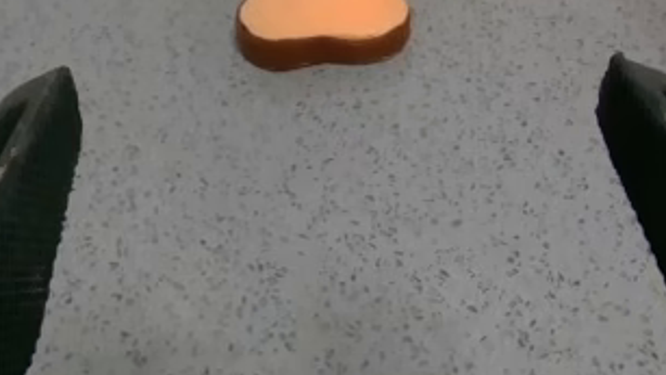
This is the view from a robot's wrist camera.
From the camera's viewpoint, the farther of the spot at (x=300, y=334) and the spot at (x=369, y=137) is the spot at (x=369, y=137).
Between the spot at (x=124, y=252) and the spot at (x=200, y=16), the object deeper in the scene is the spot at (x=200, y=16).
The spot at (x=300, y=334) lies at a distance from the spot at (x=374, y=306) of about 3.2 cm.
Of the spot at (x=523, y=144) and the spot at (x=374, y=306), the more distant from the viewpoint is the spot at (x=523, y=144).
